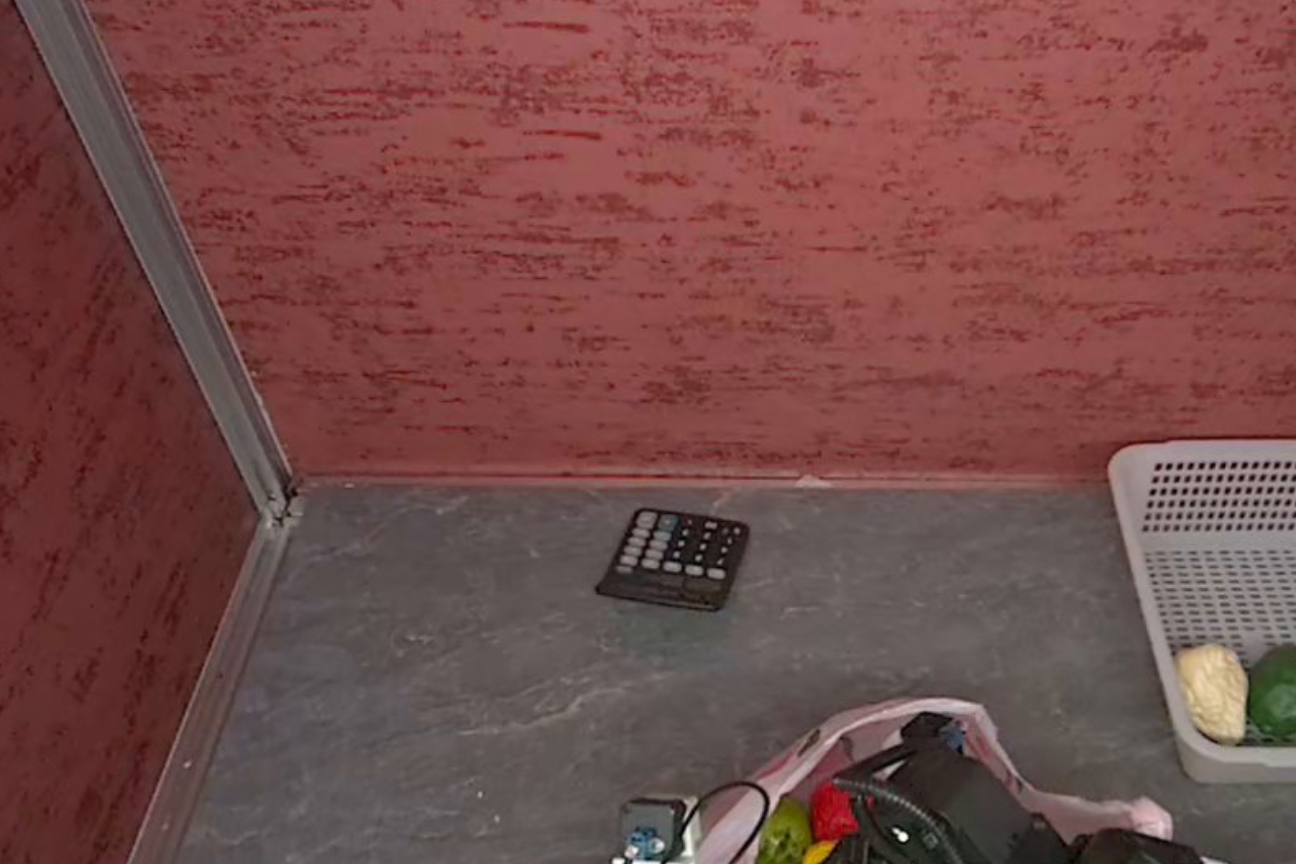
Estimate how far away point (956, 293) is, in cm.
108.3
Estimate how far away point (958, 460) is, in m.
1.26
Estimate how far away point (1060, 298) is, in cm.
109.0
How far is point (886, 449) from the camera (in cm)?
124.0
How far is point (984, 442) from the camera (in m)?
1.23
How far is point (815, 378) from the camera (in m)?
1.17
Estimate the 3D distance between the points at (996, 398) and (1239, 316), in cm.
23.6
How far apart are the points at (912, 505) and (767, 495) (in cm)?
15.1
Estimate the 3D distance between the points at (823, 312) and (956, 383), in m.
0.16
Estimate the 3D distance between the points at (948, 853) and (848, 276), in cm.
62.2
